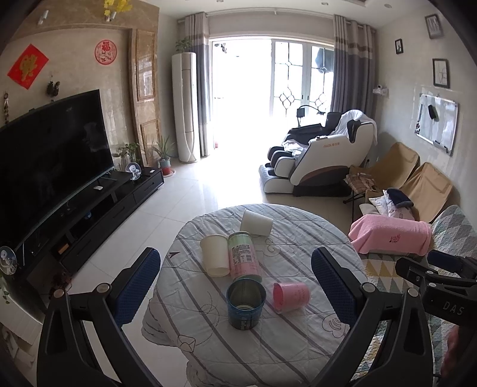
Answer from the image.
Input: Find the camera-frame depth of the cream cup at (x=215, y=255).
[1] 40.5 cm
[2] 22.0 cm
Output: [1]
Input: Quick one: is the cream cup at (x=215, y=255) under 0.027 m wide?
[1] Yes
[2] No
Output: [2]
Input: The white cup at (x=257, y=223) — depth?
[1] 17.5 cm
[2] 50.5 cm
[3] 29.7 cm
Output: [2]
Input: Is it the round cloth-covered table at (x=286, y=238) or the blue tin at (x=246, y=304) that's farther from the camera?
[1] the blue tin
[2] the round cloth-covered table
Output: [2]
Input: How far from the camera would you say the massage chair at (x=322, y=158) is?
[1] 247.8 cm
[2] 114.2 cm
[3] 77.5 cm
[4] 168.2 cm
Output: [4]
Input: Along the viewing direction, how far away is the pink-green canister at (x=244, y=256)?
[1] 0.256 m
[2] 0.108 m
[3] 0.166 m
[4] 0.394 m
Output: [4]
